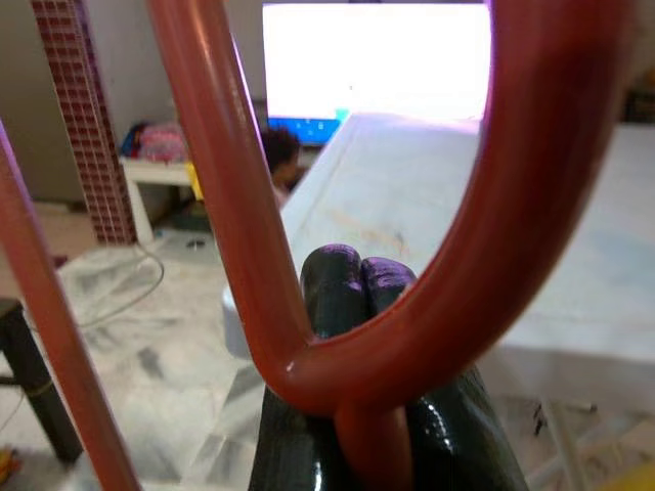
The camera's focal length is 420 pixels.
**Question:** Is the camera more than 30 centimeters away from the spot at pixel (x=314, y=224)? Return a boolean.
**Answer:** true

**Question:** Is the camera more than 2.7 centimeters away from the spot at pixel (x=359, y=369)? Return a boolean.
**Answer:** true

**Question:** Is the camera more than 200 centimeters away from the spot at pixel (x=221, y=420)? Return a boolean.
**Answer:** false

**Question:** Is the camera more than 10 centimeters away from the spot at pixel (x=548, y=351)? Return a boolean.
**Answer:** true

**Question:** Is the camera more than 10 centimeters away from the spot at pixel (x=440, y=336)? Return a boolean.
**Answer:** false

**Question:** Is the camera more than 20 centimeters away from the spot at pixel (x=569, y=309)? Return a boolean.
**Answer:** true

